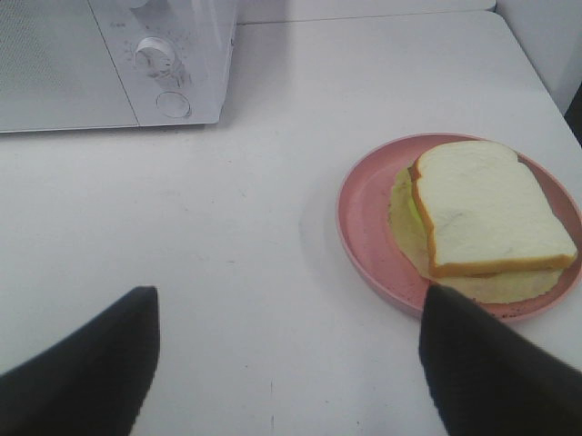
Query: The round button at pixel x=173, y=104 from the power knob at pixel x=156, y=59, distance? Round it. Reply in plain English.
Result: They're about 7 centimeters apart.
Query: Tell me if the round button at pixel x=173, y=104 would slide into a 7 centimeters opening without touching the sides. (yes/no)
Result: yes
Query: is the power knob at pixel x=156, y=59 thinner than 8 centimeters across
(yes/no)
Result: yes
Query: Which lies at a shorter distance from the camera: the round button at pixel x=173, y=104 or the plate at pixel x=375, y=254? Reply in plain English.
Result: Closer: the plate
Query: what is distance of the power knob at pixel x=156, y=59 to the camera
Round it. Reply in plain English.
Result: That's 44 centimeters.
